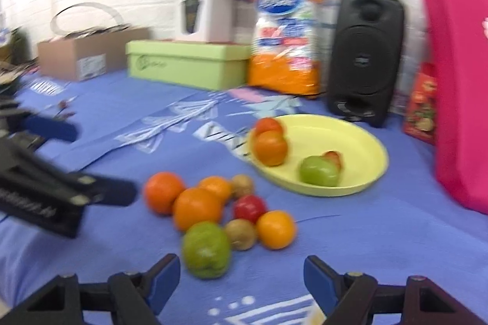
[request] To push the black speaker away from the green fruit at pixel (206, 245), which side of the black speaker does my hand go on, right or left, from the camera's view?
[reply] left
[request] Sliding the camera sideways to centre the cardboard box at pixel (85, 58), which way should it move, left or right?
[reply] left
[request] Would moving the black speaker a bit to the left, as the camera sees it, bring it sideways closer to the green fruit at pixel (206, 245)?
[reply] yes
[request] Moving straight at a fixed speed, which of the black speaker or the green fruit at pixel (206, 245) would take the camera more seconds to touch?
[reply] the black speaker
